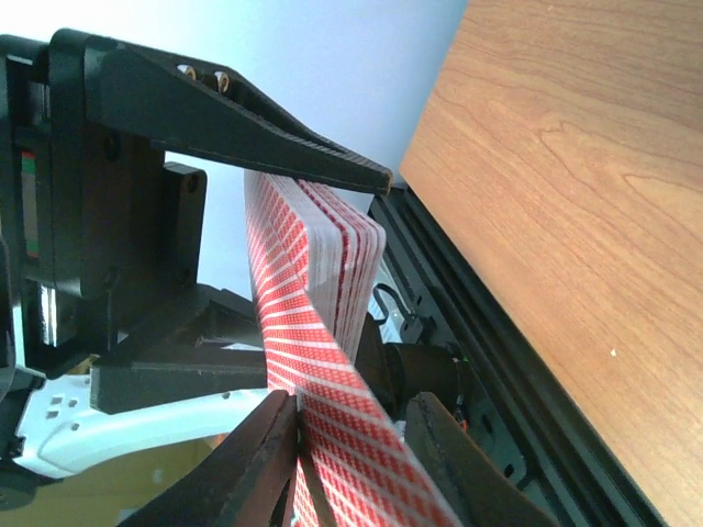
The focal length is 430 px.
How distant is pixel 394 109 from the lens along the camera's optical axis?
0.530 m

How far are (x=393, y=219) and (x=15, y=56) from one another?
0.455 meters

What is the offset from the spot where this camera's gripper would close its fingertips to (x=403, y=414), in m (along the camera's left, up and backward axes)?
(-0.038, -0.081, -0.230)

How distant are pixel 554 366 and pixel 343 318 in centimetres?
23.4

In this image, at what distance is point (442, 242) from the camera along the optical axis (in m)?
0.444

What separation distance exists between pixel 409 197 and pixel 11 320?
1.486ft

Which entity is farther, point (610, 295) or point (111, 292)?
point (610, 295)

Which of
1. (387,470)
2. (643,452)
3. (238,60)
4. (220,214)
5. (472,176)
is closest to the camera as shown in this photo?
(387,470)

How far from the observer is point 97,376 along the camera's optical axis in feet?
0.426

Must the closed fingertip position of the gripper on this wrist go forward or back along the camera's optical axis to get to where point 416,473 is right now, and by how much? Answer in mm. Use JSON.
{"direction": "back", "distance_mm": 41}

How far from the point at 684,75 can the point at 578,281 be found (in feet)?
0.405

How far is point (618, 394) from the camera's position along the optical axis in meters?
0.233

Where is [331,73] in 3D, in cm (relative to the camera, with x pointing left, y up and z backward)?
(2.4, 21.7, -49.1)

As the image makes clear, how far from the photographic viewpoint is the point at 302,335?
89 mm

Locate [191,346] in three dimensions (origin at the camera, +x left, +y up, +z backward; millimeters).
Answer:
(54, -28, -143)

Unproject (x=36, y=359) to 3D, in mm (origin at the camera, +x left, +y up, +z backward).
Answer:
(100, -31, -135)

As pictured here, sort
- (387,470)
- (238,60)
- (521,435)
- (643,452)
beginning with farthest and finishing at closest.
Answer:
1. (238,60)
2. (521,435)
3. (643,452)
4. (387,470)

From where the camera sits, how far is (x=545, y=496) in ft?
0.892

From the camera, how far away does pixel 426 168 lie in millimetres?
466

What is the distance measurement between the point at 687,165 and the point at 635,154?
0.101 feet

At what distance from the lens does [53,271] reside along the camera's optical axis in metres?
0.119

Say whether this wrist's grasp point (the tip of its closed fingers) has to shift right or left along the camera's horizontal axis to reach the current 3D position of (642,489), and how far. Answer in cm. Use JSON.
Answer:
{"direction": "right", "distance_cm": 14.6}

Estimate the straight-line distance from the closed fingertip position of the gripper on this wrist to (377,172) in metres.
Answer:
0.064

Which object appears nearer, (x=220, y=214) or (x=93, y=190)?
(x=93, y=190)

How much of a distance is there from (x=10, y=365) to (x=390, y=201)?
473 millimetres

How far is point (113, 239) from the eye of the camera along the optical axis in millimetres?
128
